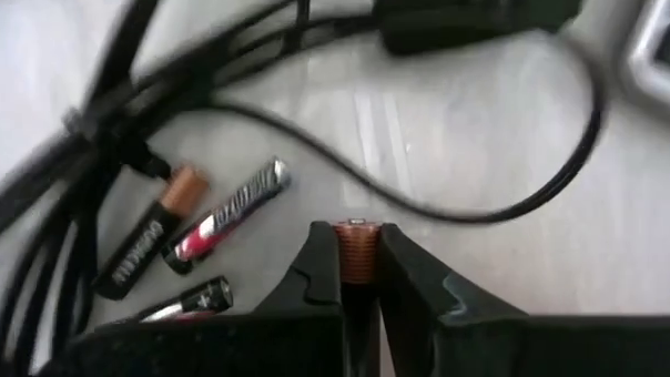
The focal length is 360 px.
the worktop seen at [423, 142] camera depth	0.12 metres
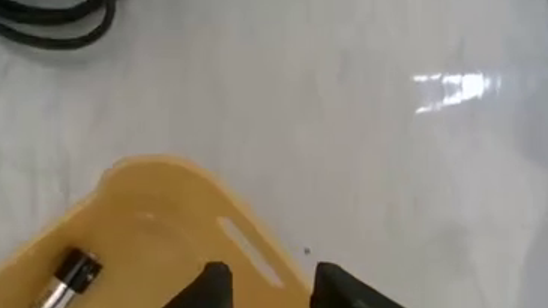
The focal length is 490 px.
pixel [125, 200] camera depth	0.19 metres
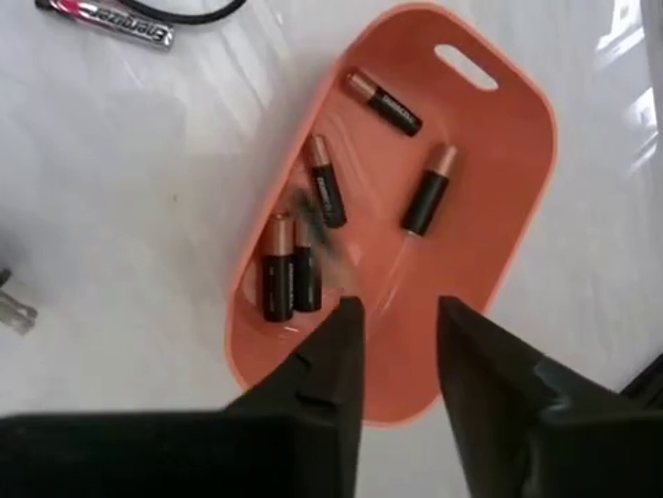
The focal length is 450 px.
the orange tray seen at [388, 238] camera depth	0.23 metres
